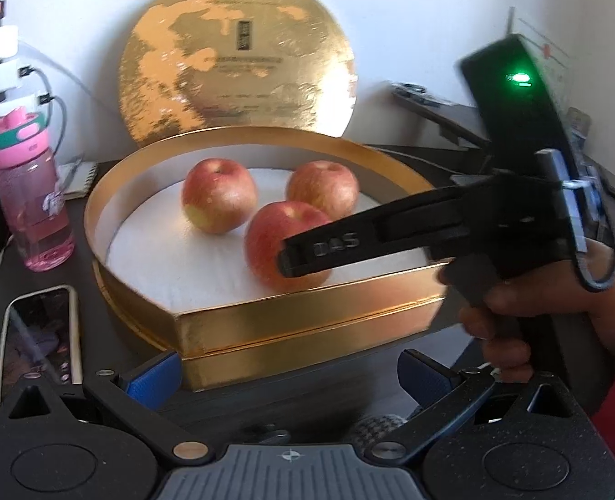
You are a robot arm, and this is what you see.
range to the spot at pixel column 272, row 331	218 mm
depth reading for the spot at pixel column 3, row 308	239 mm
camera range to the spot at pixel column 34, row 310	240 mm
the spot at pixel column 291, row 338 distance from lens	228 mm
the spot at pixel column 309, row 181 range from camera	359 mm
